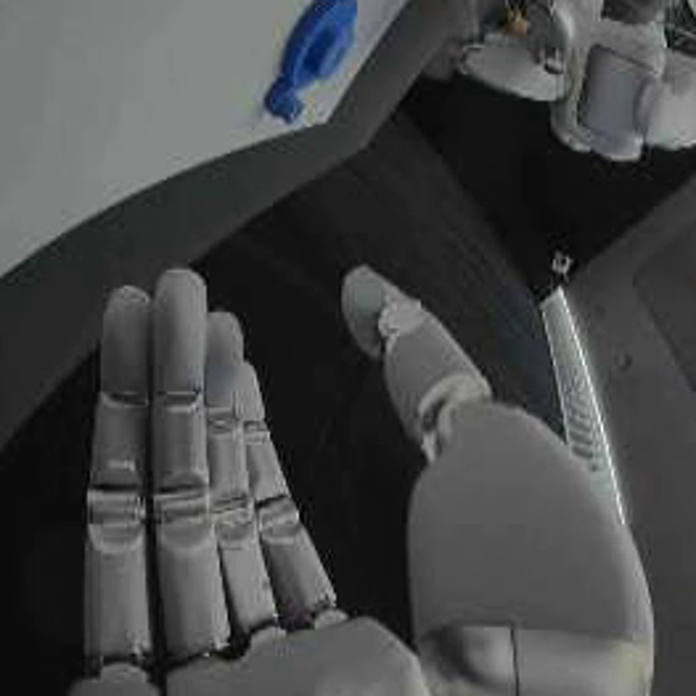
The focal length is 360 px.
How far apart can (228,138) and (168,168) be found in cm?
5.0

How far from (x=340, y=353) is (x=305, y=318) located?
0.326ft

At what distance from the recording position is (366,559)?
624mm

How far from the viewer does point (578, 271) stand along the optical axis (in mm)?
2016

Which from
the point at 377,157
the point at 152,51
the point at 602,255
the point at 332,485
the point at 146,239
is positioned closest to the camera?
the point at 152,51

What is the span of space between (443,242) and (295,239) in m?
0.762

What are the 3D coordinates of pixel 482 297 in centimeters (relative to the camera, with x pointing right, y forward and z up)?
(56.7, 144.4, 18.0)

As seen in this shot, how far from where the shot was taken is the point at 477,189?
76.73 inches

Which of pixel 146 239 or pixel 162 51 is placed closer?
pixel 162 51

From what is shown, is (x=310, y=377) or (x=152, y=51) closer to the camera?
(x=152, y=51)

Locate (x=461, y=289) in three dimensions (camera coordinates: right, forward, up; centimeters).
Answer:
(43.9, 134.2, 18.8)

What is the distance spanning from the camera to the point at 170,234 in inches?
9.47

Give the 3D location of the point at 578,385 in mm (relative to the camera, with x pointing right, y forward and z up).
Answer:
(1192, 1613, -119)

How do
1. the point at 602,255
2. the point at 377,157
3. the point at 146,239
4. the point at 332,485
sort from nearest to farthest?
the point at 146,239
the point at 332,485
the point at 377,157
the point at 602,255

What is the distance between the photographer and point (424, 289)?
1153 mm

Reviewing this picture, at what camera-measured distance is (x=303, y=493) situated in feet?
1.965

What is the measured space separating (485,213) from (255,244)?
1665mm

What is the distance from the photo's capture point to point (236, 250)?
0.746 metres

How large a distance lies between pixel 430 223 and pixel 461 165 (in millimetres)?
724

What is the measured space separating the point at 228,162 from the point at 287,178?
0.155 meters

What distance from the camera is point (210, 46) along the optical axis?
0.436 ft

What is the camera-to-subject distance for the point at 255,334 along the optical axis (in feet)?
2.247

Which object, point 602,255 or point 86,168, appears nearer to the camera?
point 86,168
